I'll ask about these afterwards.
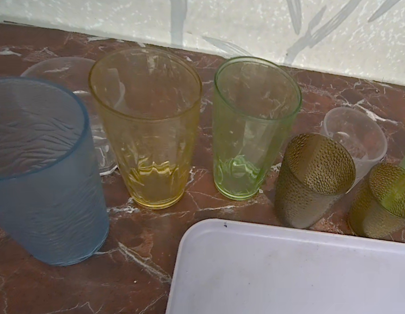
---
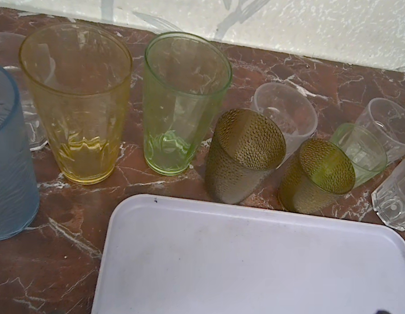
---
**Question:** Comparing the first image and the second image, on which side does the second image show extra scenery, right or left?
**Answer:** right

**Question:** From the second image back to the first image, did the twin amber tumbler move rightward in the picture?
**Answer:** yes

